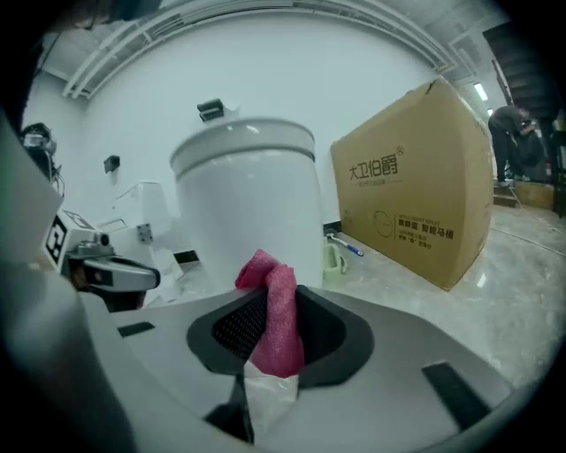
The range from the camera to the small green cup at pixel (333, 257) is 55 cm.
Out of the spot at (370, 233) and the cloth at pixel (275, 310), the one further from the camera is the spot at (370, 233).
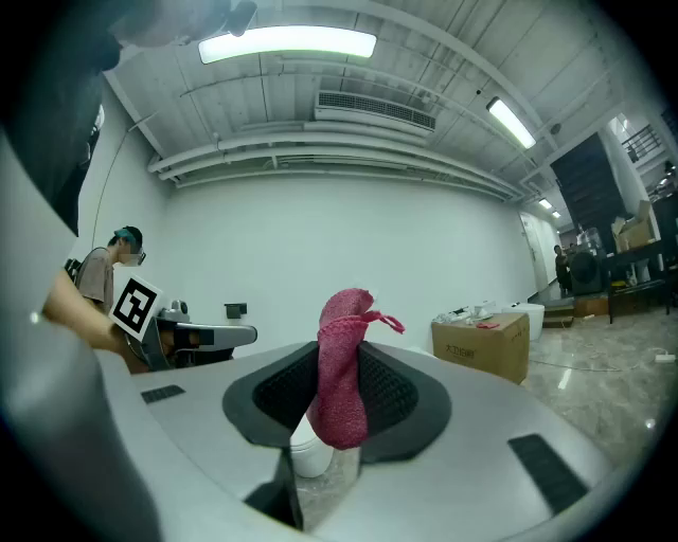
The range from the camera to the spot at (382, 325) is 147 cm.
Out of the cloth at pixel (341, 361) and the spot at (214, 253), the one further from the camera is the spot at (214, 253).
